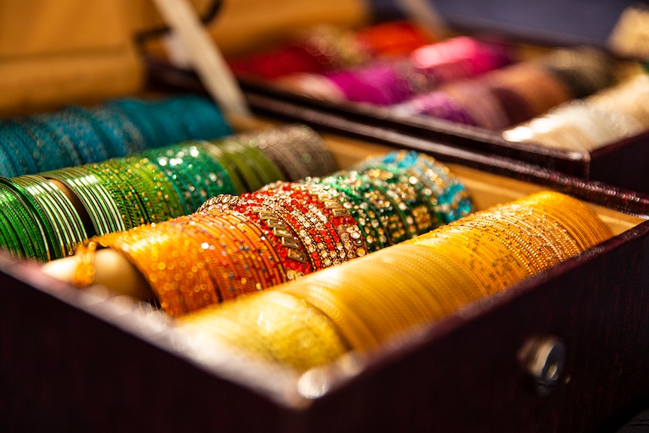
Input: Tell me how far into the scene the gold-embellished bangle @ (269, 230) sits, measured from the camera. Use a full sentence.
Output: The distance from the camera to the gold-embellished bangle @ (269, 230) is 26.0 inches.
Input: Tell me how far into the scene the row of bangle @ (401, 285) sits, measured from the camera. Use a full sentence.
Output: The distance from the camera to the row of bangle @ (401, 285) is 23.4 inches.
Input: Looking at this picture, how long is the gold-embellished bangle @ (269, 230)? Use a full sentence.
Output: The object referred to as the gold-embellished bangle @ (269, 230) is roughly 2.5 inches long.
